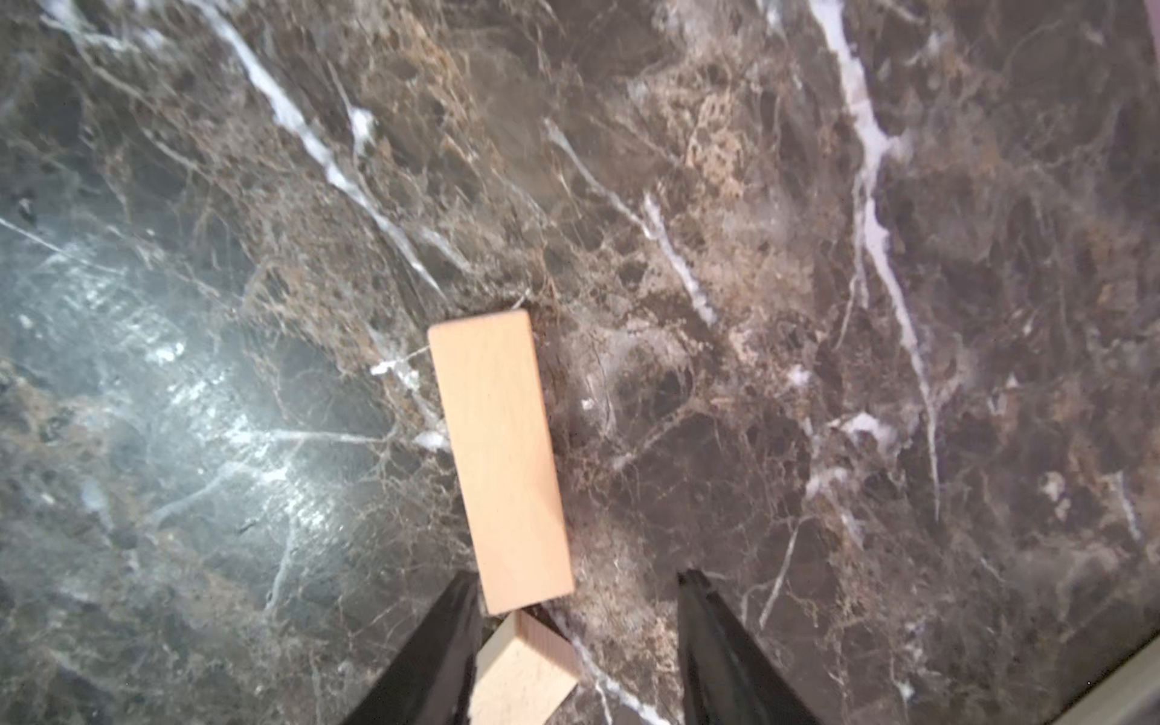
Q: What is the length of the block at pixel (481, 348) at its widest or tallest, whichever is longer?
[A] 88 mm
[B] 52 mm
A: A
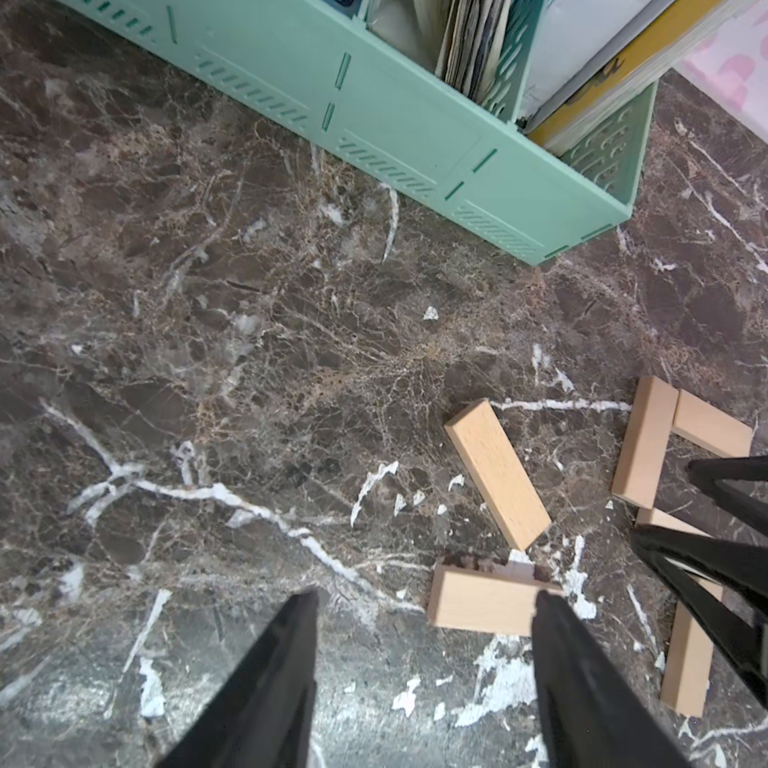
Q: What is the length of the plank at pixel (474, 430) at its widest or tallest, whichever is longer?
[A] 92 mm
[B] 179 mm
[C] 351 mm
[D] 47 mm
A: A
